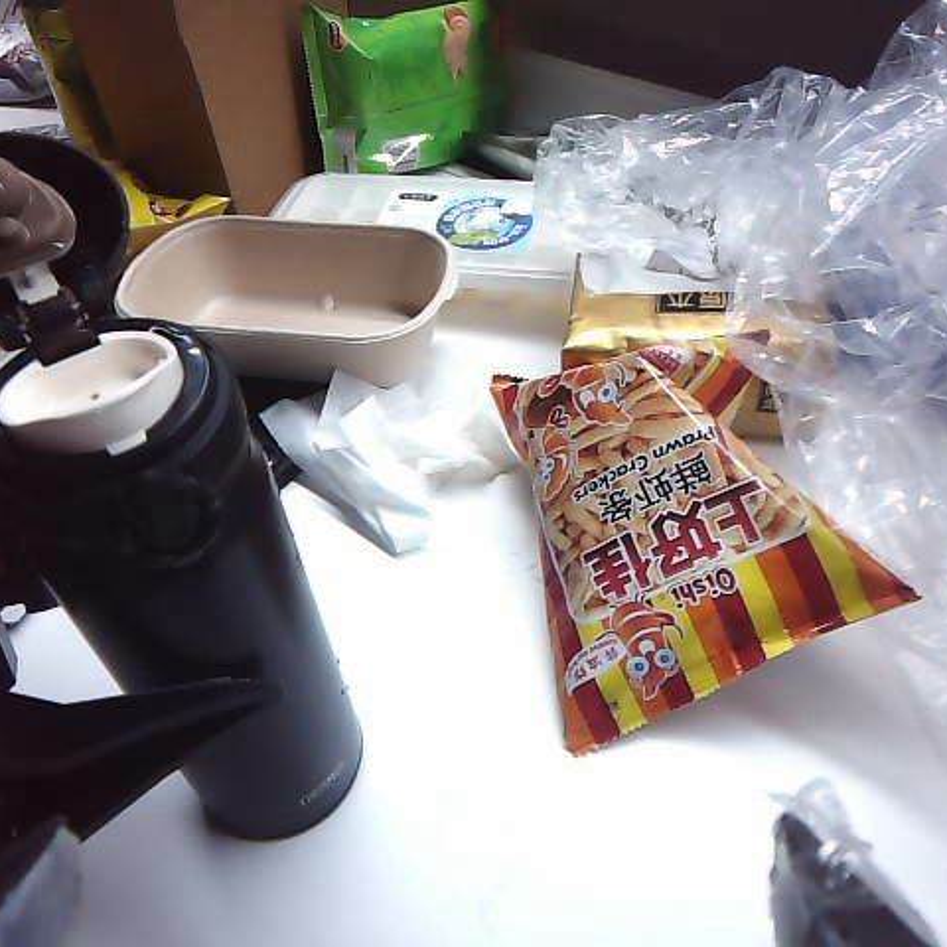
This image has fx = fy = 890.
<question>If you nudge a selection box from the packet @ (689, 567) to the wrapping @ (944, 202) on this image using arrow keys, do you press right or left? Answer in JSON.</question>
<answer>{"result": "right"}</answer>
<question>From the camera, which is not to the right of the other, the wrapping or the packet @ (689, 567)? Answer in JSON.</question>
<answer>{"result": "the packet"}</answer>
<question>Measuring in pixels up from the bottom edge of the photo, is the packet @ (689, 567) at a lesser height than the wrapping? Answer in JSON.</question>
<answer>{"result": "yes"}</answer>
